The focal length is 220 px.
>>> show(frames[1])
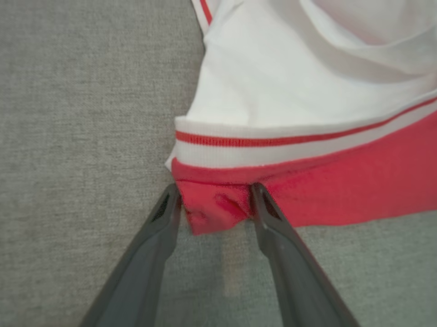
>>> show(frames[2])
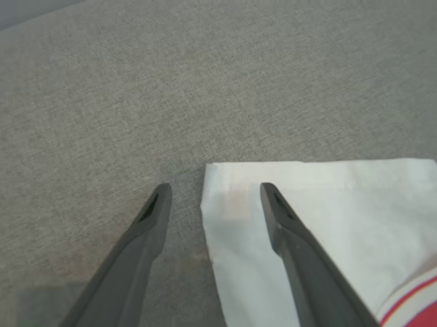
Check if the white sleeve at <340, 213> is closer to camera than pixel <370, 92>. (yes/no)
yes
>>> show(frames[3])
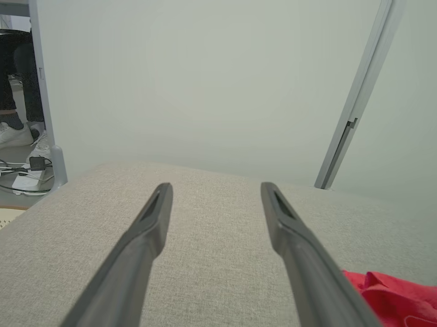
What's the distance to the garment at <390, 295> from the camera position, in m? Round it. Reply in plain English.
Maybe 0.18 m.
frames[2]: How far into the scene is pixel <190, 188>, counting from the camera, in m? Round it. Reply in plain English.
That's 0.12 m.
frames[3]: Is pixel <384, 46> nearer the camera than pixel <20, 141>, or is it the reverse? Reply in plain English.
Pixel <384, 46>, by the look of it.
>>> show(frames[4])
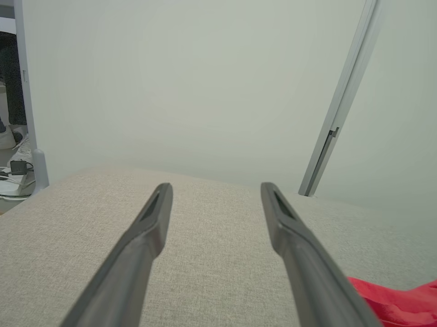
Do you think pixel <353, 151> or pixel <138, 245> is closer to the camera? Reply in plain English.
Pixel <138, 245> sits closer.
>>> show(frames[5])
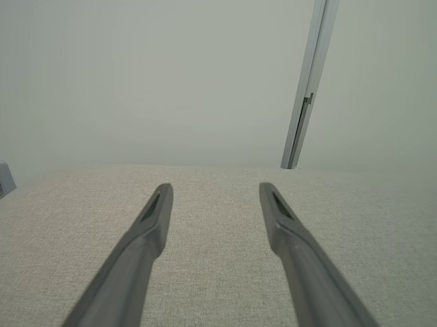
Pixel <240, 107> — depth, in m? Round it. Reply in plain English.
0.69 m.
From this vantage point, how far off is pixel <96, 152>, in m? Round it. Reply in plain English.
0.71 m, roughly.
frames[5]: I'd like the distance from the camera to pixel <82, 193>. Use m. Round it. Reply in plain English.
It's 0.35 m away.
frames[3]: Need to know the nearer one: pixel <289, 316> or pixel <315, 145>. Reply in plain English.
pixel <289, 316>
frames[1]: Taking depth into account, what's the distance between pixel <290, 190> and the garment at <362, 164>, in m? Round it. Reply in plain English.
Best guess: 0.05 m.
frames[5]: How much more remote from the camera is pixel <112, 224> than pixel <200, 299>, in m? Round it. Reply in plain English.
It's 0.09 m deeper.
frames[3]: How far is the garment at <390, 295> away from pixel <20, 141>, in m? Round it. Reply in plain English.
1.88 m or so.
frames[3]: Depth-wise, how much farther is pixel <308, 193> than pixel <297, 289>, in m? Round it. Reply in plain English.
That's about 0.39 m.
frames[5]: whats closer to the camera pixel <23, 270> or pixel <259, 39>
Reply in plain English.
Pixel <23, 270>, by the look of it.
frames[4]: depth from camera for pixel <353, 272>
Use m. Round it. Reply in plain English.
0.28 m.
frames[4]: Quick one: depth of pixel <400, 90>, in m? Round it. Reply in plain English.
Its depth is about 0.68 m.
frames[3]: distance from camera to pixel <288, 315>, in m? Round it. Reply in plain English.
Roughly 0.21 m.
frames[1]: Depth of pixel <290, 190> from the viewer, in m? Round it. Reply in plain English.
I'd estimate 0.11 m.
